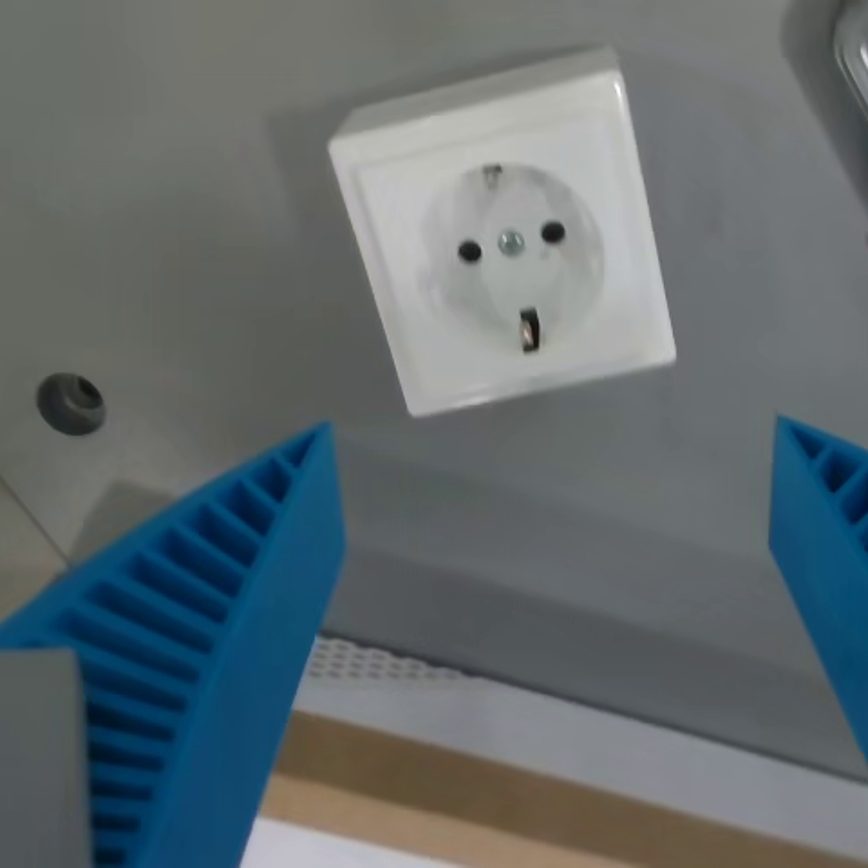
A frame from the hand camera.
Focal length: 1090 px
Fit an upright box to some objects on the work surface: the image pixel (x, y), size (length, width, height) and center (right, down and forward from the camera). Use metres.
- white power socket: [501, 223], [0.063, 0.060, 0.049], [0.018, -0.047, 0.247] m

